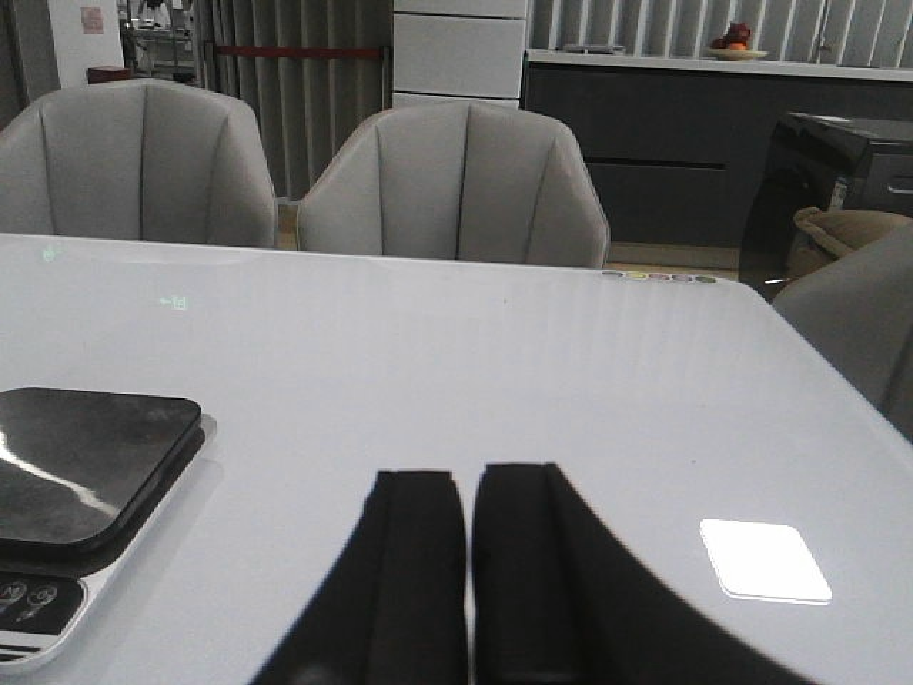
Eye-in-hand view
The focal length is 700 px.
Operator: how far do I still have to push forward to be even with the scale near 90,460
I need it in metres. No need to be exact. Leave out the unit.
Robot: 0.24
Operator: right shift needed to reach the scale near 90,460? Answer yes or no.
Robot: No.
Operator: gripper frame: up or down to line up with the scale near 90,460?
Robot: down
